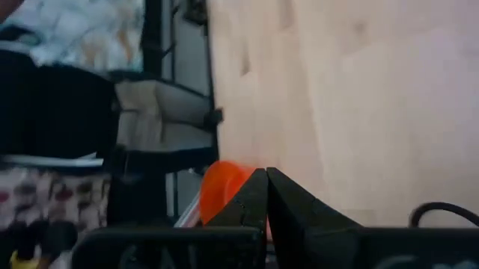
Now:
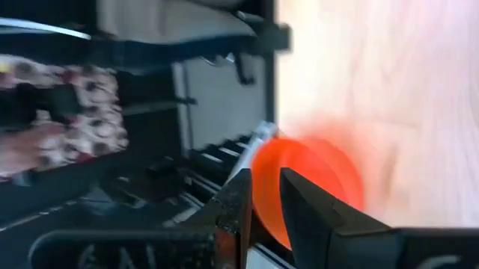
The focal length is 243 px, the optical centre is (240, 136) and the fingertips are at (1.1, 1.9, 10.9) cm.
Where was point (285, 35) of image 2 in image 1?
[220, 113]
